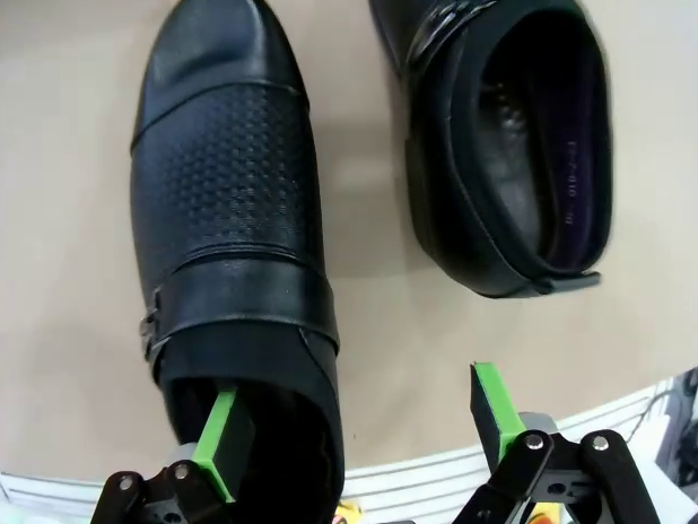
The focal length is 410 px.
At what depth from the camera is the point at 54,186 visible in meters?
0.18

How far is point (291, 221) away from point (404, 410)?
0.16m

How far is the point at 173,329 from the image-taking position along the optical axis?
0.13 m

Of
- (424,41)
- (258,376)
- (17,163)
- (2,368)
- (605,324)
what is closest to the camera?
(258,376)

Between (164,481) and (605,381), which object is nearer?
(164,481)

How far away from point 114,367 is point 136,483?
148 mm

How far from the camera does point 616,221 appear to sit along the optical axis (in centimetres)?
24.7

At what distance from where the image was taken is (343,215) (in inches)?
8.52

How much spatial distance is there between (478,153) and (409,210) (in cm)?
8.2

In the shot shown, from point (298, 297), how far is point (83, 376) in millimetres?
173

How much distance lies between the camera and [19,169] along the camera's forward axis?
7.02 inches

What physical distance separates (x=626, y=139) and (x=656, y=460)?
62.2 cm

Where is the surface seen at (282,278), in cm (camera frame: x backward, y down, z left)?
(-13.9, 0.6, 2.3)

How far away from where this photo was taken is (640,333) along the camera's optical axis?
0.901 ft

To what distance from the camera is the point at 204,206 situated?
0.478ft

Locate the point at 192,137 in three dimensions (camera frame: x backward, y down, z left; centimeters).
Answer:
(-15.3, -5.1, 6.3)

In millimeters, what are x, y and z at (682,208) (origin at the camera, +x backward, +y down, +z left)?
(-258, -45, -276)

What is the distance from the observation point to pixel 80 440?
0.714 ft

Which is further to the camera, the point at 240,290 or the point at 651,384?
the point at 651,384

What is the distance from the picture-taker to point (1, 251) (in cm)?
18.5

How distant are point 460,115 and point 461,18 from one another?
0.04m

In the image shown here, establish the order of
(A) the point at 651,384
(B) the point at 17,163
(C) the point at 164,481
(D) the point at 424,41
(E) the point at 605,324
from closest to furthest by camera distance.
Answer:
(C) the point at 164,481 → (D) the point at 424,41 → (B) the point at 17,163 → (E) the point at 605,324 → (A) the point at 651,384

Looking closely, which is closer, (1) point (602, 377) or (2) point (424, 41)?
(2) point (424, 41)
